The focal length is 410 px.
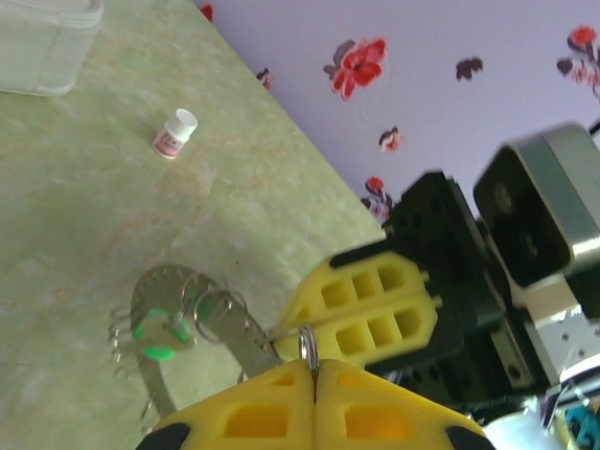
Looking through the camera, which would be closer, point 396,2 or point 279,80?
point 396,2

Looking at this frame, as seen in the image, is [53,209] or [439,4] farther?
[439,4]

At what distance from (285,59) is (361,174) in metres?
0.254

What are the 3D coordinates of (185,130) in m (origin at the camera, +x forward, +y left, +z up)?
(0.431, 0.119, 0.098)

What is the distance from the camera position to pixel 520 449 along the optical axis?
579 mm

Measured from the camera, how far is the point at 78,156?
14.81 inches

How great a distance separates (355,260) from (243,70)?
0.630 m

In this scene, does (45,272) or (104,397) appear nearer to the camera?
(104,397)

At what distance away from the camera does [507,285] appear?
0.175 meters

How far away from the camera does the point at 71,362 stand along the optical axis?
27.2 cm

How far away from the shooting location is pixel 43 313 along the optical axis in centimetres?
27.9

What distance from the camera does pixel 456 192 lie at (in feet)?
0.606

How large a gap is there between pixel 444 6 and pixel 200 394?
63.2 centimetres

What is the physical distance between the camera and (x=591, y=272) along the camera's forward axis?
0.119 metres

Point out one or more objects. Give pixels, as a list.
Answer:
- thin ring [308,343]

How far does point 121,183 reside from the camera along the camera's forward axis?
390 mm

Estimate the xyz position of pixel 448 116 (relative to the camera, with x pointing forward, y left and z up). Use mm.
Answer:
(665, -244, 177)

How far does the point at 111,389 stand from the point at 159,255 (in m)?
0.124
